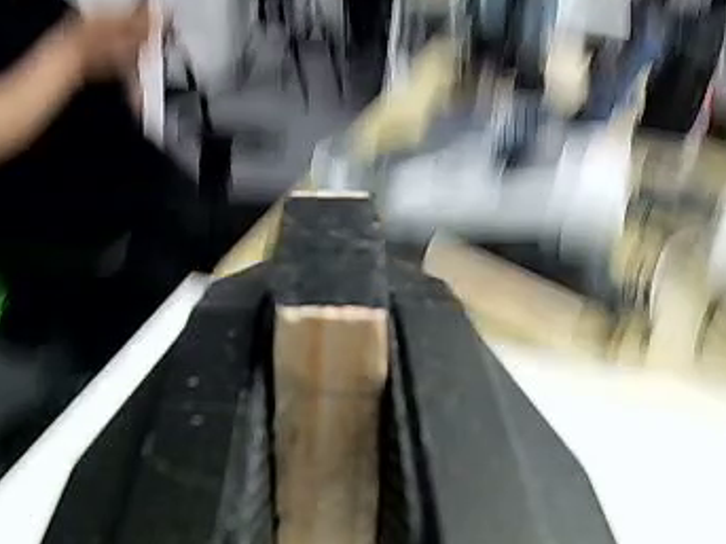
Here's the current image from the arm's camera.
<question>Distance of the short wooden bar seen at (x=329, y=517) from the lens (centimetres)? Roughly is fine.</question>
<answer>~7 centimetres</answer>
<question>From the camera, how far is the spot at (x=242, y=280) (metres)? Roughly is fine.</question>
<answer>~0.09 metres</answer>
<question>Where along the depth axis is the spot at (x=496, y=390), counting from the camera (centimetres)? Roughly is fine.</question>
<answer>~7 centimetres</answer>
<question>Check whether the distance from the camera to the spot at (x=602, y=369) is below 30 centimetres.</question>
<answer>nope</answer>
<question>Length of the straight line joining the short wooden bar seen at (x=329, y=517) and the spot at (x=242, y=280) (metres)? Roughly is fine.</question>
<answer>~0.03 metres</answer>
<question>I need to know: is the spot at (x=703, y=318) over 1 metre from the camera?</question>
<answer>nope</answer>
